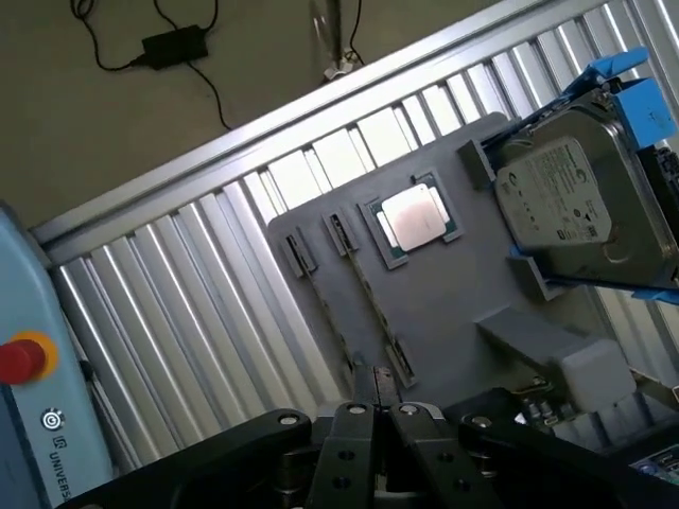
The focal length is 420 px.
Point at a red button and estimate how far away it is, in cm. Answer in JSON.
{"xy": [22, 357], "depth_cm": 27.9}
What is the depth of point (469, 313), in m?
0.33
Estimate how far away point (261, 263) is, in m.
0.34
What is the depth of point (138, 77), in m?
1.18
